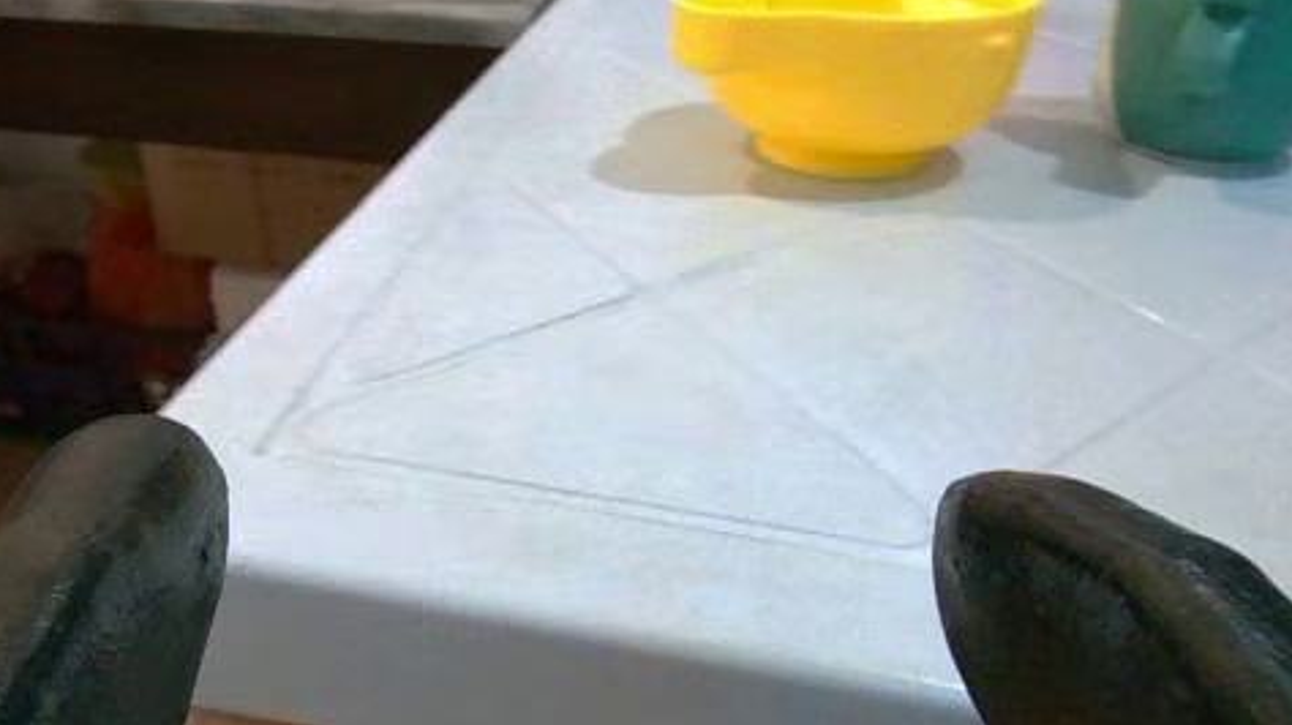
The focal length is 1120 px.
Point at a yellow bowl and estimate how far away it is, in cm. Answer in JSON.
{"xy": [857, 58], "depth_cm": 31.9}
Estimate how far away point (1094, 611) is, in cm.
7.8
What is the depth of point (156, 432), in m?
0.092
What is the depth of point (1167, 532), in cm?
8.0
